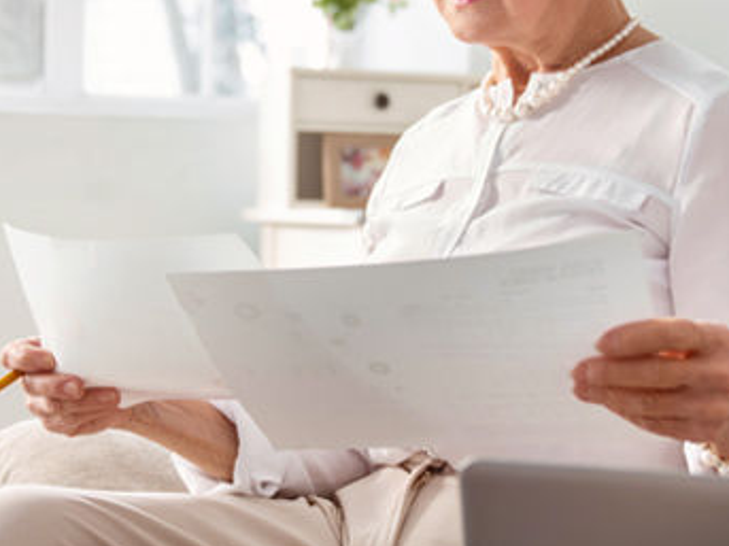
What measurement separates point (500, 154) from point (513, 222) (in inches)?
3.7

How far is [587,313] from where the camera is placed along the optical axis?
0.96 m

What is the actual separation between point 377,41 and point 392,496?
2637 millimetres

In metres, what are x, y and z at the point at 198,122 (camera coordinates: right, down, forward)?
(-0.40, -0.36, 3.79)

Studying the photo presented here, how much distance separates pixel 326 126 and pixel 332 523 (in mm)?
1914

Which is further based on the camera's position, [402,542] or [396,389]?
[402,542]

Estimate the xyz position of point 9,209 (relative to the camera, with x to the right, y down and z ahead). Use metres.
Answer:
(-0.82, -0.15, 3.68)

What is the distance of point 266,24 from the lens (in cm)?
395

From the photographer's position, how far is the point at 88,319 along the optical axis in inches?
53.1

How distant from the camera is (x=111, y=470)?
1773 mm

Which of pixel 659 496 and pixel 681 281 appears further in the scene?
pixel 681 281

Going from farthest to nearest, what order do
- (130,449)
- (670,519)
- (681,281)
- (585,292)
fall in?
(130,449) > (681,281) > (585,292) > (670,519)

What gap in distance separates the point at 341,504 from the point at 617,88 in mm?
475

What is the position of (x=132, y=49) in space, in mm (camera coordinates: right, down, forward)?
(-566, -547, 3860)

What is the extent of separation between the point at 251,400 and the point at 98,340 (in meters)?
0.22

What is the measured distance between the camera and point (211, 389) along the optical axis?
1364mm

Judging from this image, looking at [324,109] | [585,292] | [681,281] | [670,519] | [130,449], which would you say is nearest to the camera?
[670,519]

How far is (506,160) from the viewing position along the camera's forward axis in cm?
148

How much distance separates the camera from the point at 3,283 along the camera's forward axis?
12.1 ft

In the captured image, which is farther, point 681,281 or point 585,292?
point 681,281

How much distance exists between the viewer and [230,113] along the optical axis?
3.85 meters

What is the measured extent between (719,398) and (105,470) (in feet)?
3.00

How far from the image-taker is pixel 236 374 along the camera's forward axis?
1.17 meters
